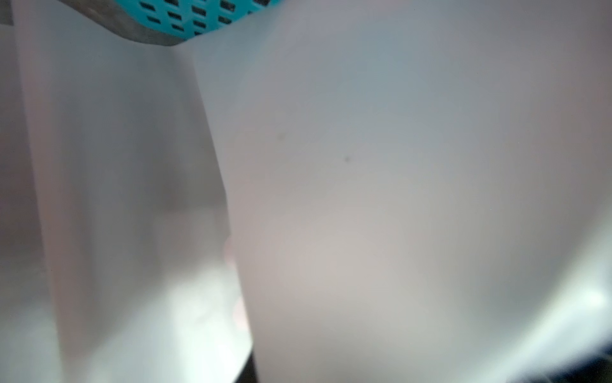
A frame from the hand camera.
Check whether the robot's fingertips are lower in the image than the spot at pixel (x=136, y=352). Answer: no
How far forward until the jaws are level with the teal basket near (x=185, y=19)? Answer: 3.3 in
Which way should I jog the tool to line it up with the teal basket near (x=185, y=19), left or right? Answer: left
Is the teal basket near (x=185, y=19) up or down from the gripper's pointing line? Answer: up
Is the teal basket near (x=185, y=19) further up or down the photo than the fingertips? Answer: up
